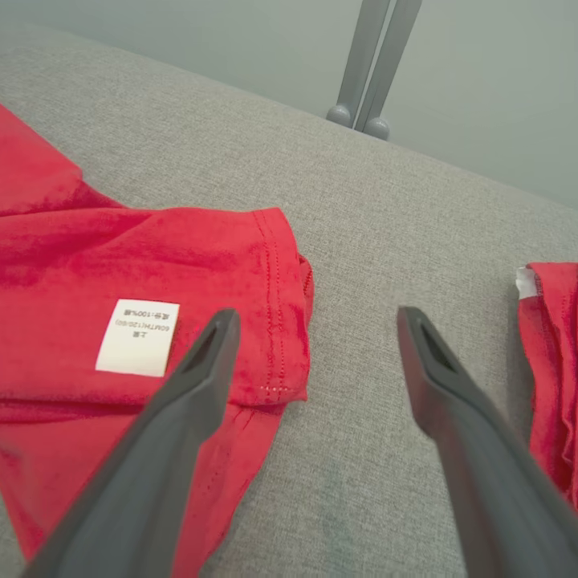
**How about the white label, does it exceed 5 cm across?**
No.

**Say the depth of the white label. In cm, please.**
16.3

